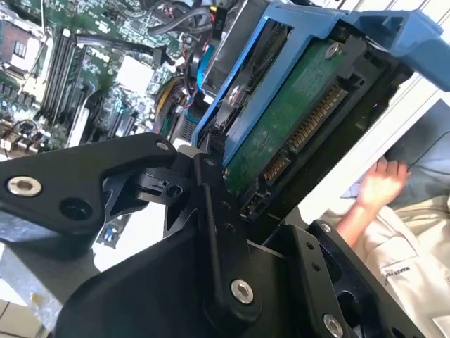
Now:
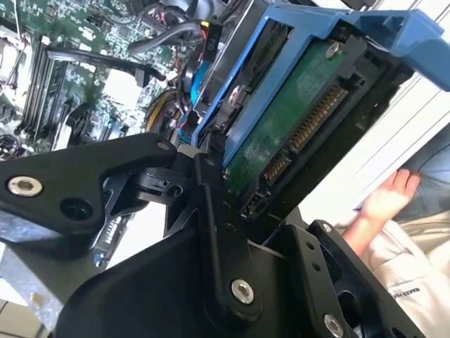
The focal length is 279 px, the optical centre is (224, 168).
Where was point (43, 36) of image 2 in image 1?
[65, 29]
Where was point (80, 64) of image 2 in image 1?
[95, 55]
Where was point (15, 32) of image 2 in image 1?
[40, 25]
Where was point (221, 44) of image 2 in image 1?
[223, 32]
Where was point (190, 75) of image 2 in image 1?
[196, 60]
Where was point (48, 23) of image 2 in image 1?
[68, 18]
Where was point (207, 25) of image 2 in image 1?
[215, 9]
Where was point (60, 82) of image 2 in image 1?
[78, 71]
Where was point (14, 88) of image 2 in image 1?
[35, 77]
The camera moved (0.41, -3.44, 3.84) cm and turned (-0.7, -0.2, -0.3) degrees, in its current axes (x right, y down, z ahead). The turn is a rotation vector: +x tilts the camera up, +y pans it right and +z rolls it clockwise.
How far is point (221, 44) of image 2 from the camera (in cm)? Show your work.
Same point in image 1: (223, 32)
Lens distortion: small
Without the rotation = (223, 32) rotated by (0.7, 0.2, 0.3) degrees = (225, 28)
Disparity in y = 28 - 44 = -16 px
Pixels from centre = 28 - 168 = -140 px
Depth = (focal length · move down - pixels from centre · move ahead) / disparity = (279 · (-3.44) - (-140) · 3.84) / (-16) = (-959.76 - (-537.6)) / (-16) = -422.16 / (-16) = 26.4 cm
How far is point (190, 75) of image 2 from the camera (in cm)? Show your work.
Same point in image 1: (196, 60)
Lens distortion: small
Without the rotation = (196, 60) rotated by (0.7, 0.2, 0.3) degrees = (197, 56)
Disparity in y = 56 - 75 = -19 px
Pixels from centre = 56 - 168 = -112 px
Depth = (focal length · move down - pixels from centre · move ahead) / disparity = (279 · (-3.44) - (-112) · 3.84) / (-19) = (-959.76 - (-430.08)) / (-19) = -529.68 / (-19) = 27.9 cm
